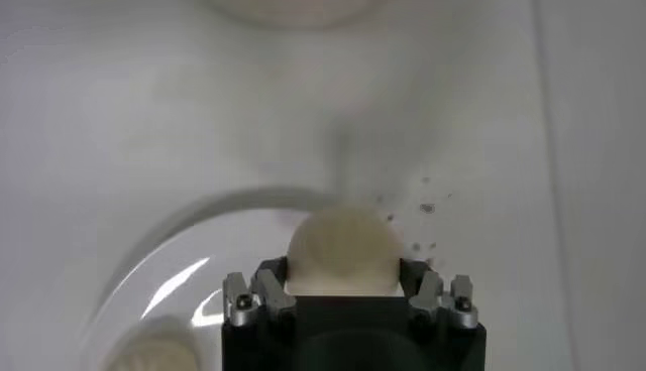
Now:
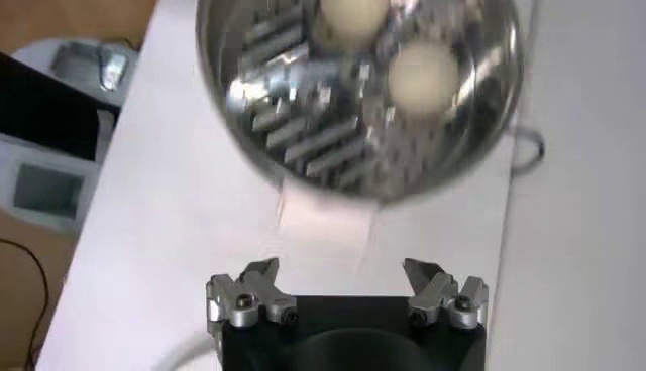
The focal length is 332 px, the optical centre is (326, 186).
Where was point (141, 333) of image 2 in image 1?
[72, 256]
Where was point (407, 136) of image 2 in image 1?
out of view
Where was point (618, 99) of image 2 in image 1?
out of view
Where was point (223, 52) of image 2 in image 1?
out of view
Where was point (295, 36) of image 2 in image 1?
out of view
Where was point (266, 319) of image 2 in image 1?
on the gripper
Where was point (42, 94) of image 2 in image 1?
out of view
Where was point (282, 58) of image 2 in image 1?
out of view
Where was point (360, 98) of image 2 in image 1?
out of view
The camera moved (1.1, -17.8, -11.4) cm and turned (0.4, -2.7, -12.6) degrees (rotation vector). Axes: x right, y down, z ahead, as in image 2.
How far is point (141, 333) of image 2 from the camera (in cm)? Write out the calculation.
Same point in image 1: (72, 256)
Lens distortion: small
Corrected for the turn = (72, 256) rotated by (-0.4, 2.7, 12.6) degrees = (87, 202)
Disparity in y = 202 − 333 = -131 px
Pixels from centre = 202 − 186 = 16 px
Depth = (focal length × move down − pixels from centre × move ahead) / disparity = (332 × (-17.8) − 16 × (-11.4)) / (-131) = (-5909.6 − (-182.4)) / (-131) = -5727.2 / (-131) = 43.7 cm
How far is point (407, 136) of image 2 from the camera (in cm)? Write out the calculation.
Same point in image 1: out of view, so can't triangulate
Estimated depth ≈ 35.9 cm
